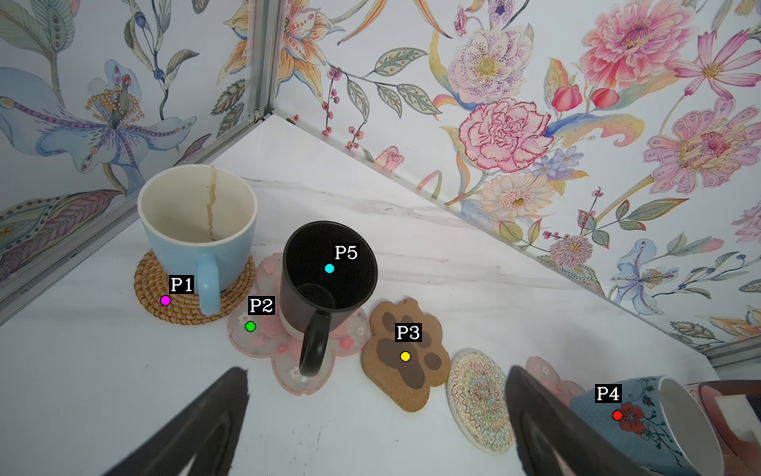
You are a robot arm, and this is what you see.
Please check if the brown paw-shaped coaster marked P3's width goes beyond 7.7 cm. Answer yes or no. yes
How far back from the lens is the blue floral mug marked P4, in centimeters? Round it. The distance between the lens and the blue floral mug marked P4 is 28 cm.
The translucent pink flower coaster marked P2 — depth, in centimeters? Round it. Relative to the camera, the translucent pink flower coaster marked P2 sits at a depth of 28 cm.
